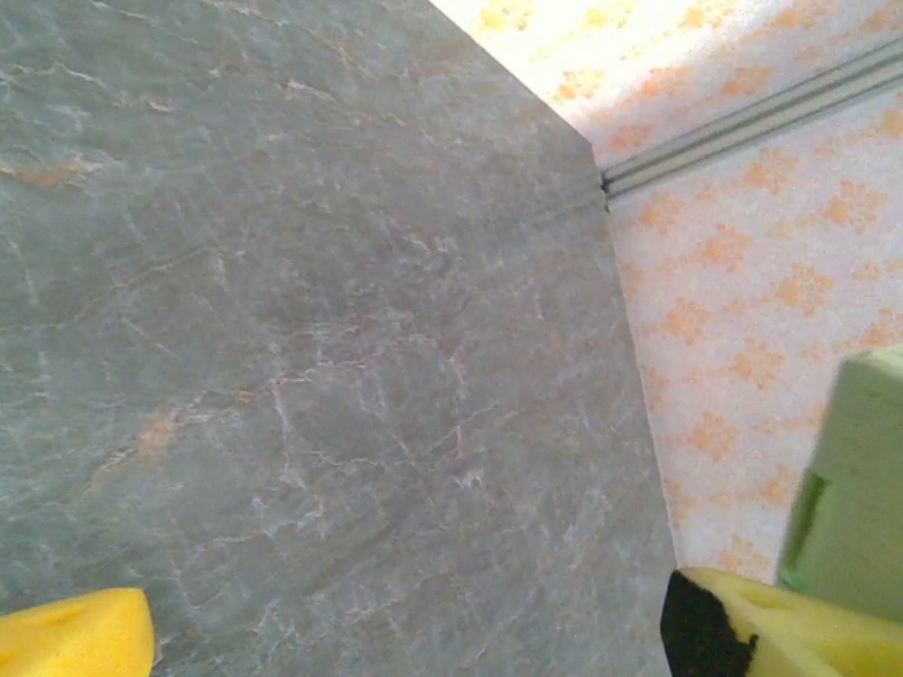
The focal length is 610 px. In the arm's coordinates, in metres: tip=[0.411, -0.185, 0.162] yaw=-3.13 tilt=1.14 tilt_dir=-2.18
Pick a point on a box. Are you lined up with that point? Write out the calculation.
Box: pixel (855, 469)
Where the gripper would land, going straight down: (21, 611)
Offset right in the picture ≈ 0.020 m
Offset up in the picture ≈ 0.015 m
Picture right, in the arm's axes = (cos(yaw), sin(yaw)) = (cos(-3.13), sin(-3.13)) = (-1.000, -0.012)
Picture up, in the arm's axes = (-sin(yaw), cos(yaw)) = (0.012, -1.000)
Move = offset right × picture right + offset up × picture up = 0.020 × (-1.000, -0.012) + 0.015 × (0.012, -1.000) = (-0.020, -0.015) m
Target = tip + move = (0.411, -0.185) + (-0.020, -0.015) = (0.391, -0.200) m
Length of the move = √((-0.020)² + (-0.015)²) = 0.025 m
Lined up (within 0.02 m)? 0.025 ≥ 0.02, so no
